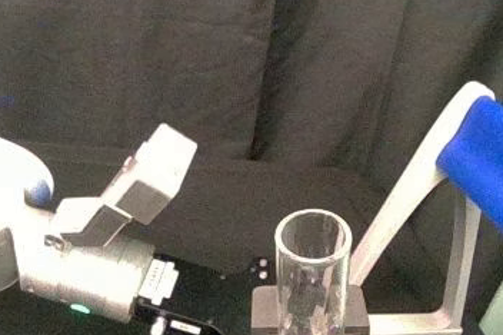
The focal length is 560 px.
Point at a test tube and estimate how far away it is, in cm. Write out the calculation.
Position in the image: (312, 236)
Edges: (279, 314), (343, 314)
Apparent size = 343 - 279 = 64 px
True size ≈ 1.8 cm
Depth = focal length · true size / apparent size = 560 · 1.8 / 64 = 15.8 cm
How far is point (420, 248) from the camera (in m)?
0.751
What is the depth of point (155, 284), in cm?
39.6
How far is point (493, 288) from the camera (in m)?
1.025
